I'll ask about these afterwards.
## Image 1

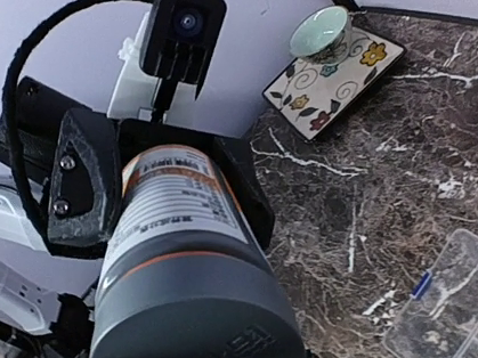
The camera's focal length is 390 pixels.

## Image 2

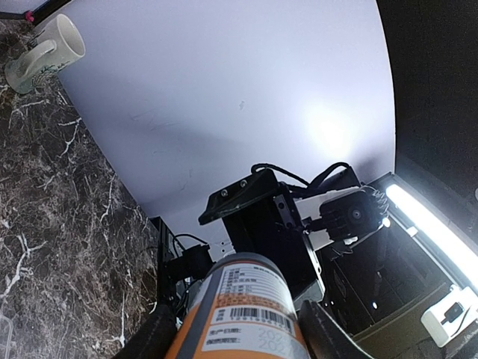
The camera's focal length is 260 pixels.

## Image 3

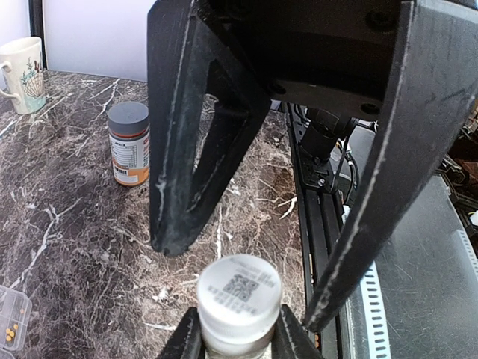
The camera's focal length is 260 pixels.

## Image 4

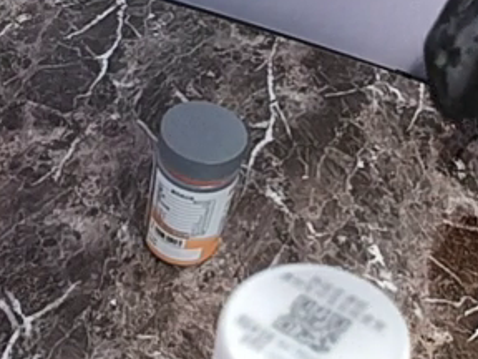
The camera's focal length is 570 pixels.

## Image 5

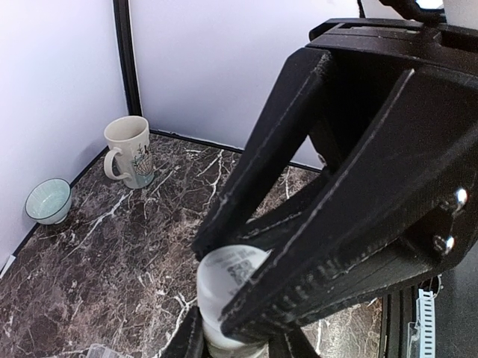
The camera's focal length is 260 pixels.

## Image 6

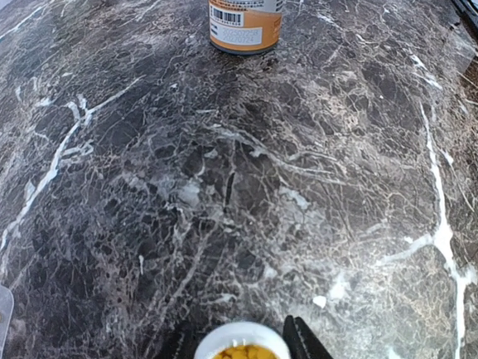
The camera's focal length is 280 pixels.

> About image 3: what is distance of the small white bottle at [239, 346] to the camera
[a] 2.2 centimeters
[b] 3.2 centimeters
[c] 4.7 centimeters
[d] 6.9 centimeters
d
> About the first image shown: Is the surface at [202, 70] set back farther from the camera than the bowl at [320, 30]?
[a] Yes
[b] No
b
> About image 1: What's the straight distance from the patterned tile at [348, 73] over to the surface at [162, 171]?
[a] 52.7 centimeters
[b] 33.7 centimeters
a
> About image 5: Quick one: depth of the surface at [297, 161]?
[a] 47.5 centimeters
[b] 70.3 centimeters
b
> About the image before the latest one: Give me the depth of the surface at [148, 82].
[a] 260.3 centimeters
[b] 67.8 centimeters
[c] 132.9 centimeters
b
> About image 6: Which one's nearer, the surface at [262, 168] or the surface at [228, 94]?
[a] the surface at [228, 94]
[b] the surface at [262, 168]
b
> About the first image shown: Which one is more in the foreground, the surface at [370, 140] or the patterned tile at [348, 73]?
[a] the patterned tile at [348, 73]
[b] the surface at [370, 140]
b
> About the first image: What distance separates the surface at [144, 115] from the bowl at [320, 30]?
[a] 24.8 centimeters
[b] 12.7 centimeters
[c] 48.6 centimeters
c
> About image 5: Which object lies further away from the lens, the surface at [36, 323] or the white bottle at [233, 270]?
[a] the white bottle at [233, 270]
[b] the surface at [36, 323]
b
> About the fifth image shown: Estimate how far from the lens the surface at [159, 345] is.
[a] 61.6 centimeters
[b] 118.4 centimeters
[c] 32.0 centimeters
c
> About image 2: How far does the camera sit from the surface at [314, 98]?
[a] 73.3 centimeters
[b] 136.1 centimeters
a
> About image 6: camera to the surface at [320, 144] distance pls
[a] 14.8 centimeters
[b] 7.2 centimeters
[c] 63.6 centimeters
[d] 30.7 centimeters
a
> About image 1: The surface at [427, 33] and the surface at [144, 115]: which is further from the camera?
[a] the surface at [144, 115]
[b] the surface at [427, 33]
b
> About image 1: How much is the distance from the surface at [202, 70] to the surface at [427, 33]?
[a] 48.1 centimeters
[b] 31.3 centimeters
a
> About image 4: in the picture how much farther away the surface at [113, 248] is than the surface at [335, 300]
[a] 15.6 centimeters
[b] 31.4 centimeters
b
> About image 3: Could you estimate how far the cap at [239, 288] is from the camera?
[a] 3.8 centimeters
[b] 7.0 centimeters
b
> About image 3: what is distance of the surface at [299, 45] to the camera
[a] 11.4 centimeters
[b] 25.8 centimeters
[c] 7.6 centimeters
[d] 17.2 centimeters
c
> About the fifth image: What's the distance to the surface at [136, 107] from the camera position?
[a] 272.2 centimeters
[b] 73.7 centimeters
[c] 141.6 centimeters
b
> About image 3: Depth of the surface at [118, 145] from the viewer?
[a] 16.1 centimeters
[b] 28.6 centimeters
b
